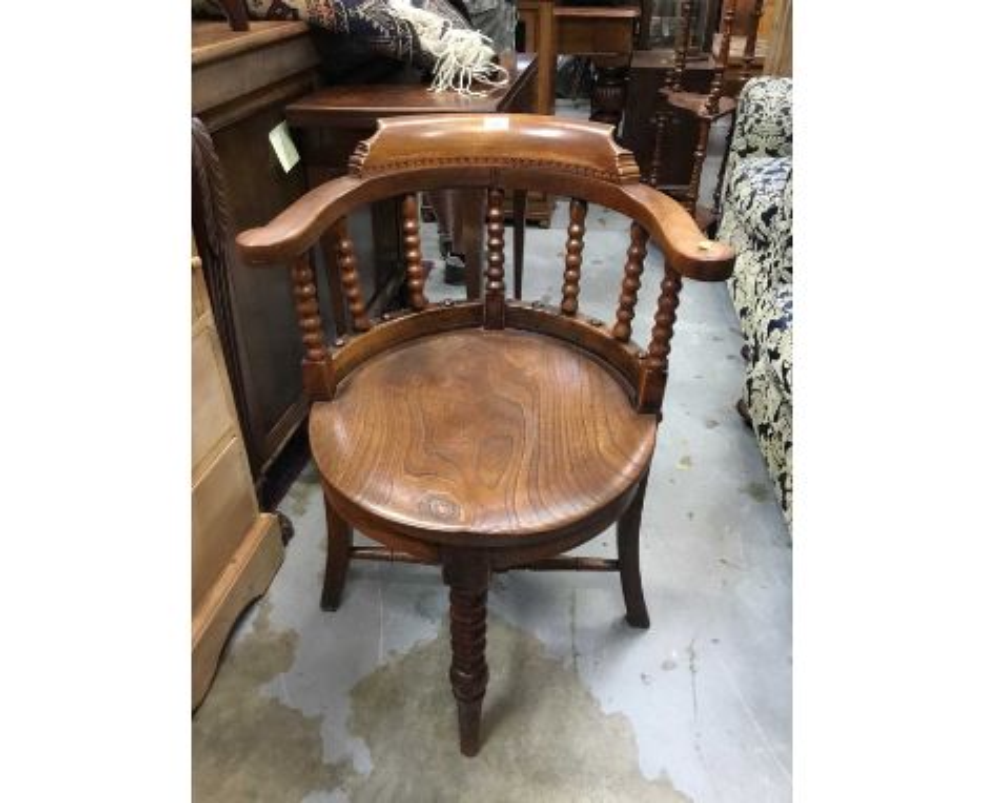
depth to the wooden cabinet at [247, 202]: 4.3 ft
the curved chair back at [495, 173] overall length: 2.0 ft
the round chair seat at [480, 440] maximum length: 1.3 ft
